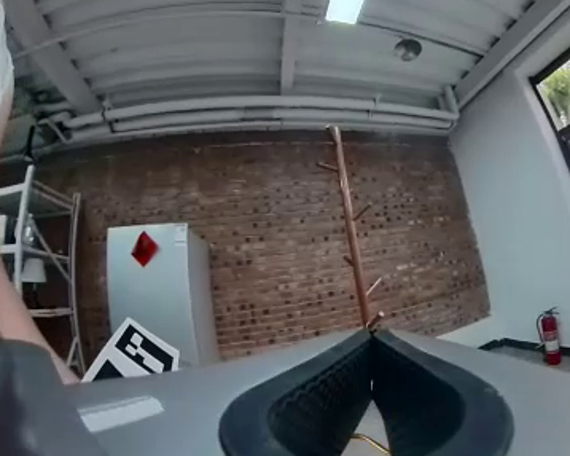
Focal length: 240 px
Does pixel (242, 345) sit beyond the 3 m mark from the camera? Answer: no
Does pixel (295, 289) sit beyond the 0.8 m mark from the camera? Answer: yes
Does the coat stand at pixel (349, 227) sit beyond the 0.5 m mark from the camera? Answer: yes
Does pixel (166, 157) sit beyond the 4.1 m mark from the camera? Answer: no
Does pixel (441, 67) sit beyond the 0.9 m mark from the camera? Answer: yes
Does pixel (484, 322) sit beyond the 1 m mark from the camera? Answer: yes
